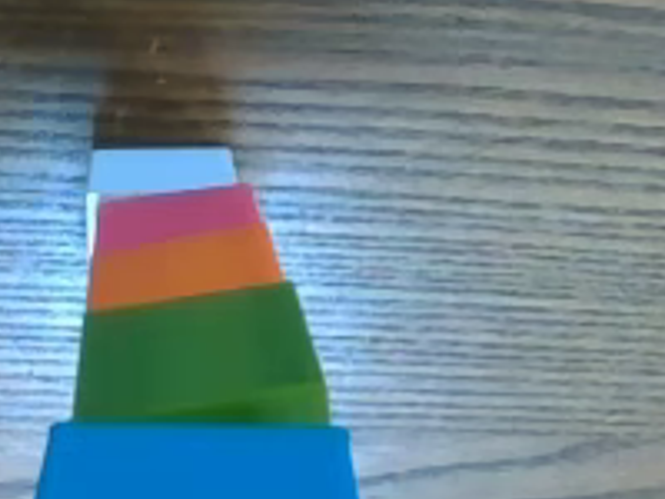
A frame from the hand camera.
Can you tell how far the point at column 108, row 480 is from the camera, in meters? Just the number.
0.090
How far back from the lens is the point at column 503, row 78, in meters? Just the number.
0.210
What's the range from the camera to the point at column 337, row 101, in meters? Just the number.
0.206
the camera and the point at column 194, row 128 less than 0.09 meters apart? (Y/N)
N
Depth to the point at column 367, row 81, please. Answer in meters. Just the number.
0.206
Which has the lower depth value, the point at column 586, row 138 or the point at column 257, row 387?
point at column 257, row 387
